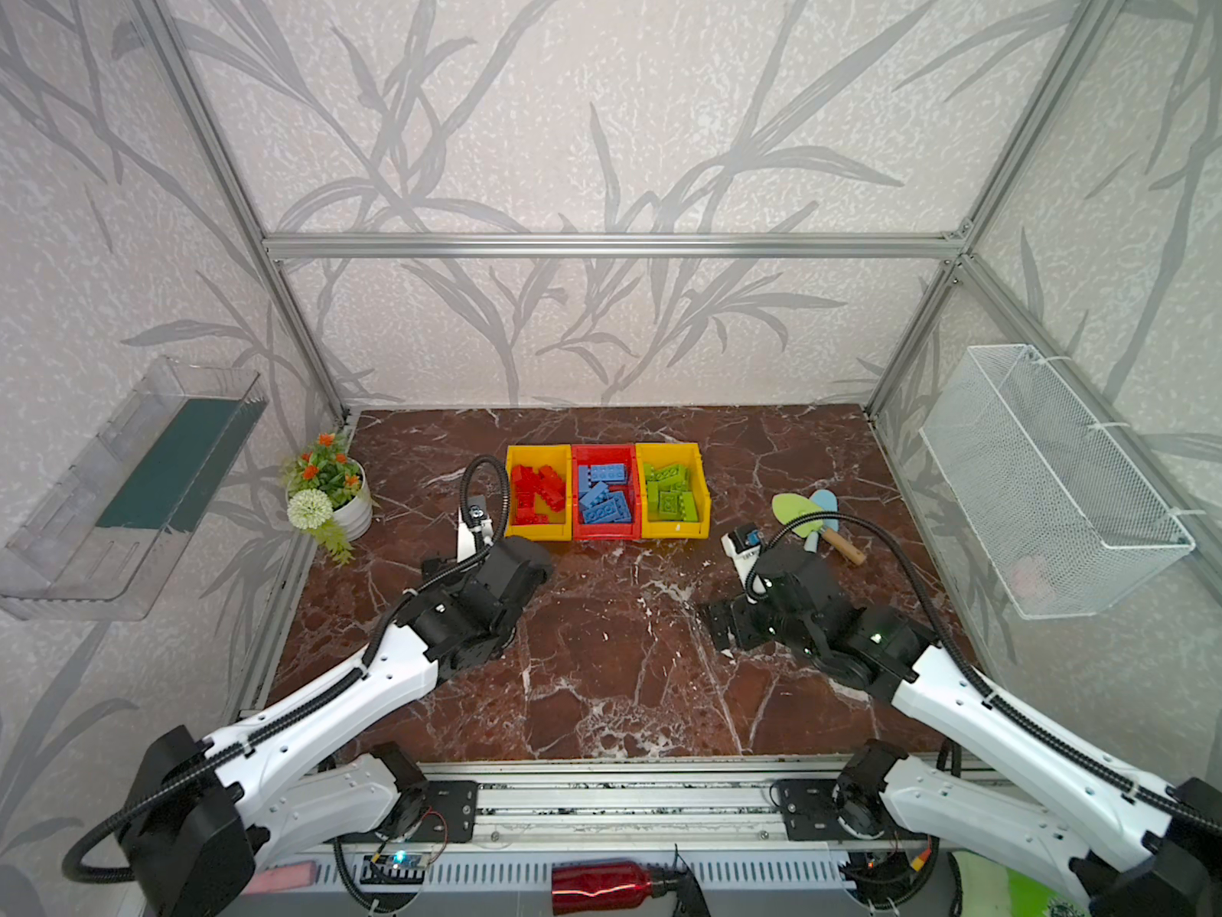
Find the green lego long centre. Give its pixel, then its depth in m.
(663, 503), 1.044 m
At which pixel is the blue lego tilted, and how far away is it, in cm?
(601, 504), 103.6 cm
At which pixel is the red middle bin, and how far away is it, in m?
(585, 455), 1.112 m
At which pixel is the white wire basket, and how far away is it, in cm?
(1060, 541), 77.2 cm
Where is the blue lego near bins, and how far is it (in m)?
(598, 472), 1.078 m
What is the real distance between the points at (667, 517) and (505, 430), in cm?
39.7
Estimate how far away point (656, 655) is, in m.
0.889
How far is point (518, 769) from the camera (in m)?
0.805
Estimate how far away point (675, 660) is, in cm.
88.3
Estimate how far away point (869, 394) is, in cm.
124.4
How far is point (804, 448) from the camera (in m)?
1.171
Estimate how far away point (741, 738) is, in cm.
81.2
